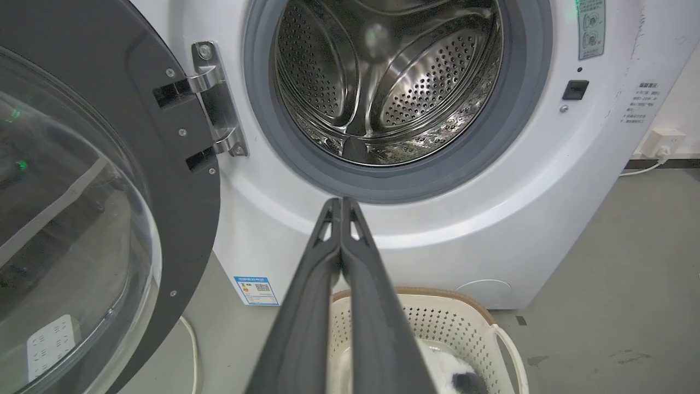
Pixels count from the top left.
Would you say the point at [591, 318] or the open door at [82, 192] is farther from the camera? the point at [591, 318]
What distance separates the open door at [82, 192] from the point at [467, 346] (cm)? approx. 58.7cm
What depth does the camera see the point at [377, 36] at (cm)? approx. 59.1cm
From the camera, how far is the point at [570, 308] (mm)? approx. 567mm
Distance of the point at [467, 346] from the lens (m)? approx. 0.473m
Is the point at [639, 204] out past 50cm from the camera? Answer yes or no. yes
